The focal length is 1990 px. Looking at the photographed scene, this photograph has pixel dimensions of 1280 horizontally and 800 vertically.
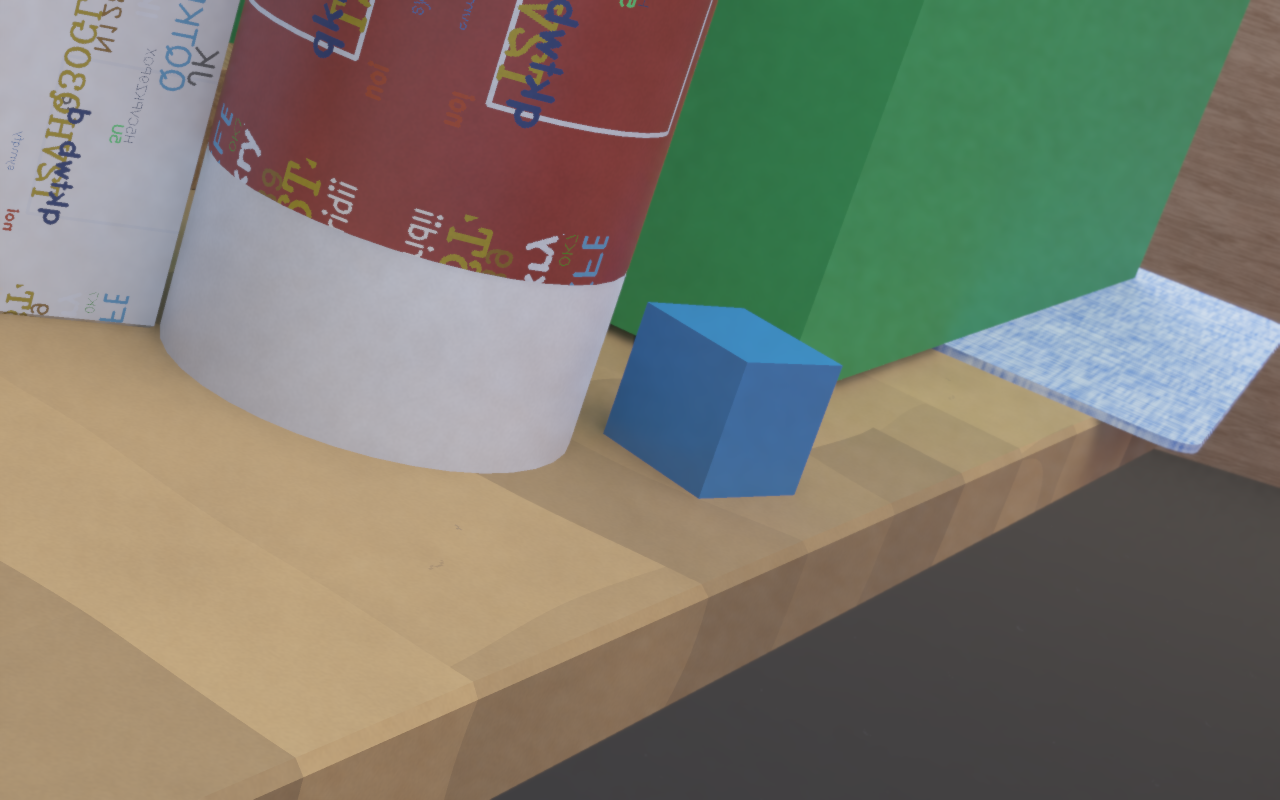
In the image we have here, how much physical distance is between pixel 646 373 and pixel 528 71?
8.9cm

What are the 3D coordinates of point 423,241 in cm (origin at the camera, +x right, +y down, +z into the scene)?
(-3.9, -2.9, 36.3)

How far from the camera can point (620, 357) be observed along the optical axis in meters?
0.492

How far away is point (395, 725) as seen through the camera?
0.932 ft

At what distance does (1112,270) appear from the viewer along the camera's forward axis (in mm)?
794

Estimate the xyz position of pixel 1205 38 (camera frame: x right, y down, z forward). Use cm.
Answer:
(21.7, -13.9, 76.3)

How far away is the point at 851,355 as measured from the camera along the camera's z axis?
1.734ft

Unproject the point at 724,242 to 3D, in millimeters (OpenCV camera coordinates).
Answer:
(21, -39, 491)

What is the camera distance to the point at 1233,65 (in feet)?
13.330

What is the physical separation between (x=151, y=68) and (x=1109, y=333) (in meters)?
0.424

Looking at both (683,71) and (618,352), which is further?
(618,352)

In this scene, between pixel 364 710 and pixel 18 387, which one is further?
pixel 18 387

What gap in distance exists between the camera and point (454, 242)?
36.4cm

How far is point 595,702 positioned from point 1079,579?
3050mm

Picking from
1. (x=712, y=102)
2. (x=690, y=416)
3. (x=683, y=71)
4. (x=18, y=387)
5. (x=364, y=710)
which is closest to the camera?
(x=364, y=710)

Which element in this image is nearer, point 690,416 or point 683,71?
point 683,71

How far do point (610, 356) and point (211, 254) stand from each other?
134mm

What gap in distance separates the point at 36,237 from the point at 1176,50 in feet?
1.558

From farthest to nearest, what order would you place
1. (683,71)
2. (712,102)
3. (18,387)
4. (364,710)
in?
(712,102), (683,71), (18,387), (364,710)

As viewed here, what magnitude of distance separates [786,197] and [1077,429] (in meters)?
0.146

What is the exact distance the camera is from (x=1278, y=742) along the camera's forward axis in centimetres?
288.1

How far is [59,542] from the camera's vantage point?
0.301 meters

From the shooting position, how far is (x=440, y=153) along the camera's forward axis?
0.358m
